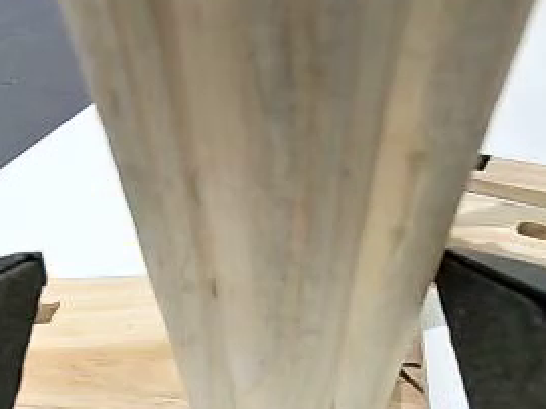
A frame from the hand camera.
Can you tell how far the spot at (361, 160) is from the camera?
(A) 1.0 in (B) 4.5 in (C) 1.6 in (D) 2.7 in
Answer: D
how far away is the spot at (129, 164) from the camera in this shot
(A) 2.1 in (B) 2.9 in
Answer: B
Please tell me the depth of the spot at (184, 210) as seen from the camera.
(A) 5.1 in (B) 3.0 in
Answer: B
